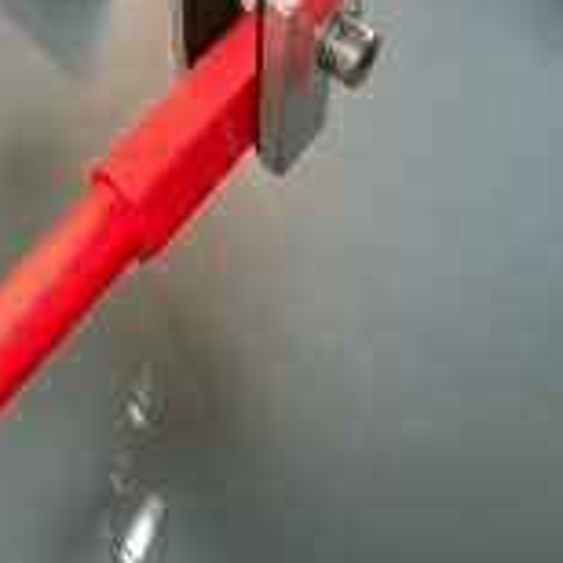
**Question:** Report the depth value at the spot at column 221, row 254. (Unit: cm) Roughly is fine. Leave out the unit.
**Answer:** 21

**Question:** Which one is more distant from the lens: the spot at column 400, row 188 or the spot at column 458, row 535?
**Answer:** spot at column 400, row 188

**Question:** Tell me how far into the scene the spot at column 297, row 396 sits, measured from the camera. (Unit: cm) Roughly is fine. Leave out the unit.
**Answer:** 20

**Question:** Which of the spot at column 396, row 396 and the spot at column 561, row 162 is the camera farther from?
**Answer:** spot at column 561, row 162

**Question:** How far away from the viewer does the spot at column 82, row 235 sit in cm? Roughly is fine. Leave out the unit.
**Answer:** 13

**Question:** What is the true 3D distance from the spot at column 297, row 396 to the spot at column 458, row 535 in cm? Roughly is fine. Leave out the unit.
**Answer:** 6

